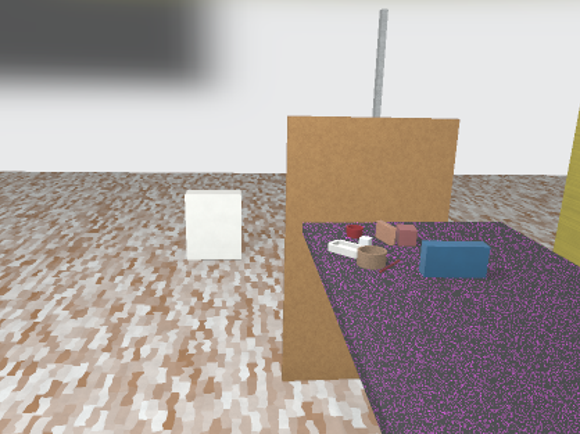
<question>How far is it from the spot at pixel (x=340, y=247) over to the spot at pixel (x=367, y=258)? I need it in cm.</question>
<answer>9 cm</answer>
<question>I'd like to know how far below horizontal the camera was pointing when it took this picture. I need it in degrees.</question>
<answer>15°</answer>
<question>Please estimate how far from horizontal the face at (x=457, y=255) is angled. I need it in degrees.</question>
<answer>90°</answer>
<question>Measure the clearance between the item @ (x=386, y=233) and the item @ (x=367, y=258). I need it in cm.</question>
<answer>10 cm</answer>
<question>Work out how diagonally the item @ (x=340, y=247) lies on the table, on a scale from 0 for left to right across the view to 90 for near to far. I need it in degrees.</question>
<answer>40°</answer>
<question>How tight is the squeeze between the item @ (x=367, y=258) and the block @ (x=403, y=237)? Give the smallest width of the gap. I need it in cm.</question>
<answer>11 cm</answer>
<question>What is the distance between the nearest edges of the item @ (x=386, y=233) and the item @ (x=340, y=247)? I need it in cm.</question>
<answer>8 cm</answer>
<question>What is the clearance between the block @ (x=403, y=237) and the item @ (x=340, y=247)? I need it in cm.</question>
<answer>9 cm</answer>
